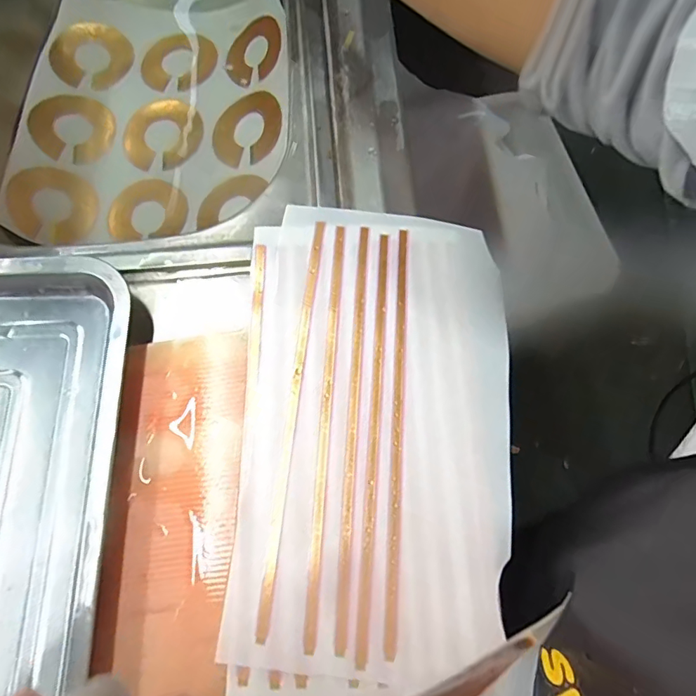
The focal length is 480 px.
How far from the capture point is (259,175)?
45.6 cm

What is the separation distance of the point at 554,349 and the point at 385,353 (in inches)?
33.77

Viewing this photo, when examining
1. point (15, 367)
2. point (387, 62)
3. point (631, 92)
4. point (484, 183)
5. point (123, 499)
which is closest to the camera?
point (631, 92)

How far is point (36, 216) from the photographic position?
457mm

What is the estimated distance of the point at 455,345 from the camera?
30.9cm

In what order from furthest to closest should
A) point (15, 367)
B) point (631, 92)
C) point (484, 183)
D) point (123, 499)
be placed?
point (484, 183) → point (15, 367) → point (123, 499) → point (631, 92)

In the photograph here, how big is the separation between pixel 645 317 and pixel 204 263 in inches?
38.54

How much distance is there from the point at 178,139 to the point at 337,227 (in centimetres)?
26.4

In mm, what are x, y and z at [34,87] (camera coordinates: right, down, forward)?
(-327, -272, 499)

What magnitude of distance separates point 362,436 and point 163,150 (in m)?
0.384

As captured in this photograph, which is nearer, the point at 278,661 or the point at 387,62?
the point at 278,661

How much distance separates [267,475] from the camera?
0.286 meters

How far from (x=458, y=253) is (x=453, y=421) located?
120mm

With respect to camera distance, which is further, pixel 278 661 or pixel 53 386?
pixel 53 386

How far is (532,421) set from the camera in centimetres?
107.3

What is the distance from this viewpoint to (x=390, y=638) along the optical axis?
25.6 centimetres

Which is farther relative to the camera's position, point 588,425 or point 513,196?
point 588,425

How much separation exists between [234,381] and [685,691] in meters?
0.256

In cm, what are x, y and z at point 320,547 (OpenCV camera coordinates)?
(-1.6, 11.4, 27.2)

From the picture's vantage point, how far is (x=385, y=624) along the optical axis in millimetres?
258

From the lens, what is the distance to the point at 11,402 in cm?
30.9

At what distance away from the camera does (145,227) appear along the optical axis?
0.464 meters

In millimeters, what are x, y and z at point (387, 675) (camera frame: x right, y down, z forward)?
(21, 171, 249)
